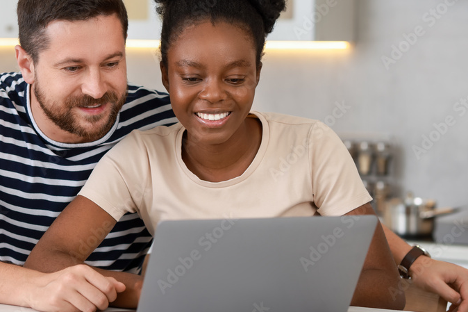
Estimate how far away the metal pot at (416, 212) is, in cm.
264.1
